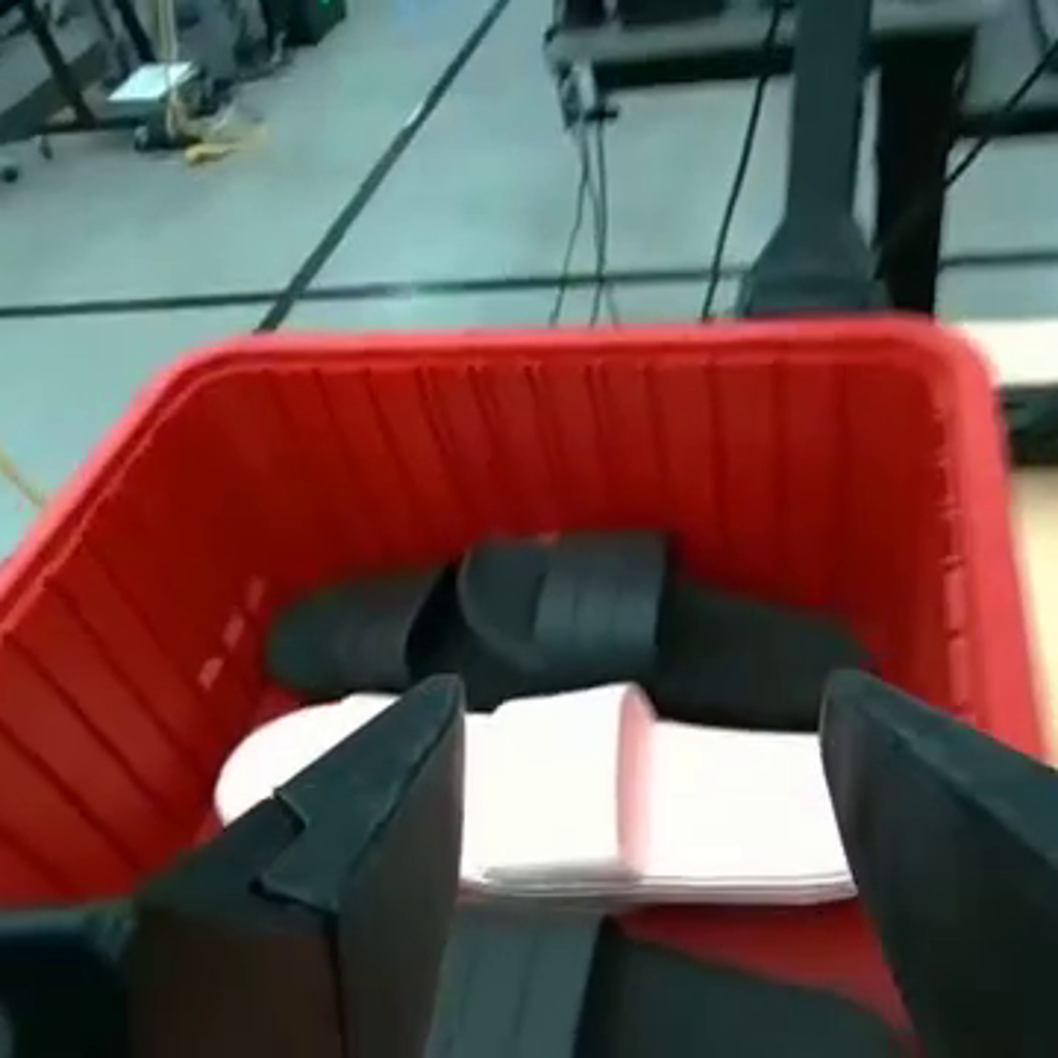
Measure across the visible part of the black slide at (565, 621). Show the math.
Actual size ≈ 34.0 cm
Edges: (295, 602), (852, 642)
Size in the image = √((852 − 295)² + (642 − 602)²) = 558 px
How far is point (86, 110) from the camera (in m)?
3.958
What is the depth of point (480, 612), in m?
0.532
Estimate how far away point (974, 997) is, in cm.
7.5
